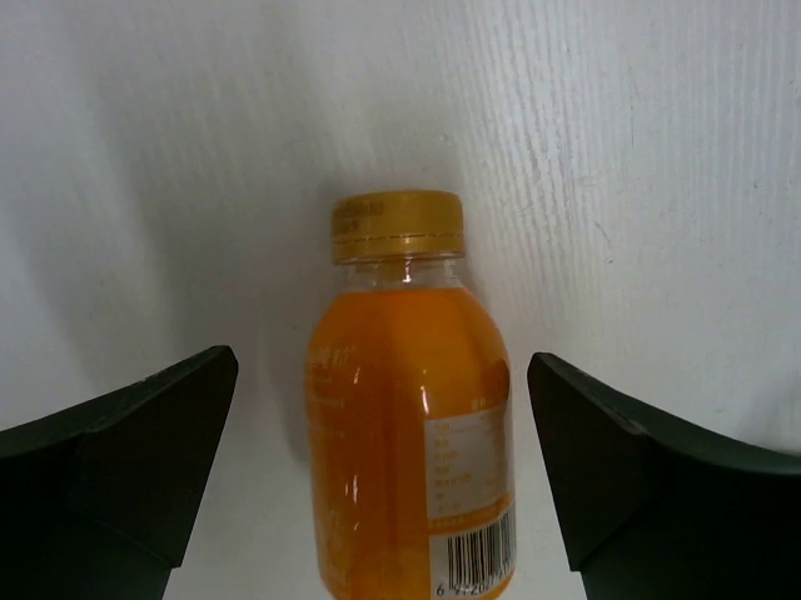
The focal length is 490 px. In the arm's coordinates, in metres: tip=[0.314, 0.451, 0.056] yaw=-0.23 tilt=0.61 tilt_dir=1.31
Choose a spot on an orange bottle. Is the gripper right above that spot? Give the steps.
Orange bottle: pixel (409, 425)
Going straight down, the gripper lands at: (380, 361)
Error right in the image: about 0.008 m
Error up in the image: about -0.003 m
Image right, in the arm's axes = (cos(yaw), sin(yaw)) = (cos(-0.23), sin(-0.23)) = (0.974, -0.228)
Image up, in the arm's axes = (-sin(yaw), cos(yaw)) = (0.228, 0.974)
Move = error right * image right + error up * image up = 0.008 * (0.974, -0.228) + (-0.003) * (0.228, 0.974) = (0.007, -0.005) m
New position = tip + move = (0.314, 0.451) + (0.007, -0.005) = (0.321, 0.446) m
Length of the move = sqrt(0.007^2 + (-0.005)^2) = 0.009 m
Lined up (within 0.02 m)? 0.009 < 0.02, so yes
